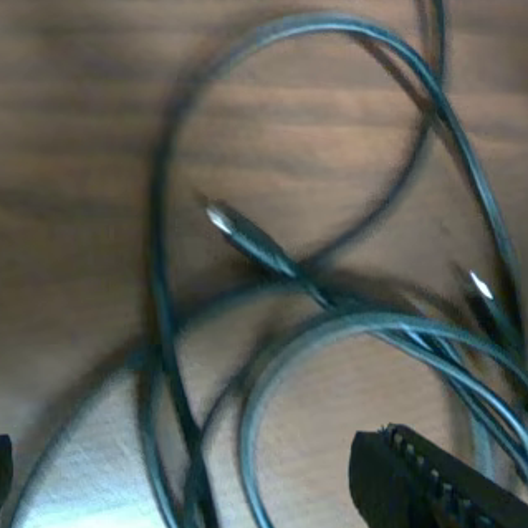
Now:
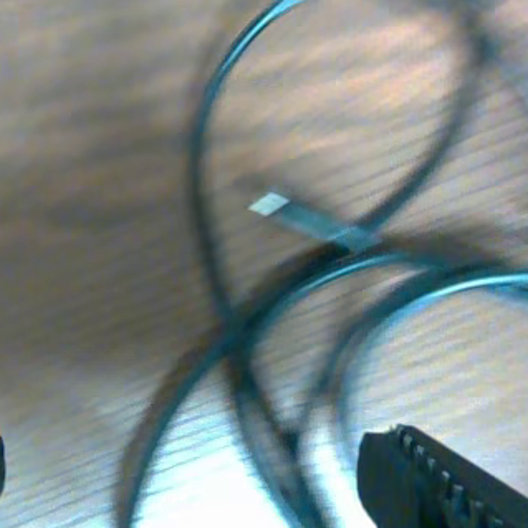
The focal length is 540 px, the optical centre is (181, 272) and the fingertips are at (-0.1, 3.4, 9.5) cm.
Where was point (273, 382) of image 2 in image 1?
[189, 381]
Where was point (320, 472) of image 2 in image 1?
[219, 467]
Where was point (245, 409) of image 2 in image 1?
[158, 403]
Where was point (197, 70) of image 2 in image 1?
[176, 85]
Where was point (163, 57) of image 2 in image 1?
[144, 65]
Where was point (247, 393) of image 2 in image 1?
[163, 388]
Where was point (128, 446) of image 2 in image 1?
[35, 425]
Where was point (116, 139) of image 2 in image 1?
[84, 136]
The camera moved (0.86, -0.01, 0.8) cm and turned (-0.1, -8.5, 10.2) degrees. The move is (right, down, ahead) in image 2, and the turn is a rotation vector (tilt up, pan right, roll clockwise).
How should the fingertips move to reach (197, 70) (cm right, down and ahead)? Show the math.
Match in image 1: (176, 85)
Lens distortion: small
Corrected for the turn = (176, 85) rotated by (0.1, 8.5, -10.2) degrees = (223, 80)
Disparity in x = 223 − 197 = 26 px
Pixels from centre = 223 − 181 = 42 px
Depth = (focal length × move right − pixels from centre × move ahead) / disparity = (540 × 0.86 − 42 × 0.8) / 26 = (464.4 − 33.6) / 26 = 430.8 / 26 = 16.6 cm
Right of the camera = (x − centre x) × depth / focal length = (197 − 181) × 16.6 / 540 = 0.5 cm
Down from the camera = (y − centre y) × depth / focal length = (70 − 272) × 16.6 / 540 = -6.2 cm
Offset = (right, down, depth) − fingertips = (0.5, -6.2, 16.6) − (-0.1, 3.4, 9.5) = (0.6, -9.6, 7.1) cm
Between the fingers? no
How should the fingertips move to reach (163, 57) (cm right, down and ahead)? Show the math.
Match in image 1: (144, 65)
Lens distortion: small
Corrected for the turn = (144, 65) rotated by (0.1, 8.5, -10.2) degrees = (188, 67)
Disparity in x = 188 − 163 = 25 px
Pixels from centre = 188 − 181 = 7 px
Depth = (focal length × move right − pixels from centre × move ahead) / disparity = (540 × 0.86 − 7 × 0.8) / 25 = (464.4 − 5.6) / 25 = 458.8 / 25 = 18.4 cm
Right of the camera = (x − centre x) × depth / focal length = (163 − 181) × 18.4 / 540 = -0.6 cm
Down from the camera = (y − centre y) × depth / focal length = (57 − 272) × 18.4 / 540 = -7.3 cm
Offset = (right, down, depth) − fingertips = (-0.6, -7.3, 18.4) − (-0.1, 3.4, 9.5) = (-0.5, -10.7, 8.9) cm
Between the fingers? no
